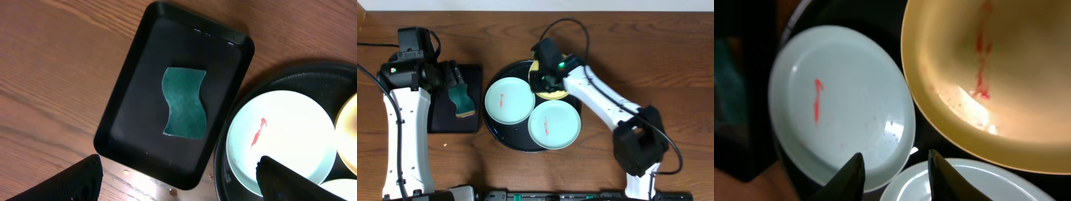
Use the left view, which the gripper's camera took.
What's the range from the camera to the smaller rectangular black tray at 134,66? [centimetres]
Estimated at 32.8 centimetres.
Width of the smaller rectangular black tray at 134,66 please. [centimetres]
Maybe 19.3 centimetres.
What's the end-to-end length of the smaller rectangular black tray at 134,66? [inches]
Roughly 10.8 inches.
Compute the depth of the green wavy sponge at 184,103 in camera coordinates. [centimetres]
That's 30.0 centimetres.
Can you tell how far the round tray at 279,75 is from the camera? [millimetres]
Looks like 309 millimetres.
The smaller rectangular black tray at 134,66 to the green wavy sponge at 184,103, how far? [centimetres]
I'd say 11.5 centimetres.
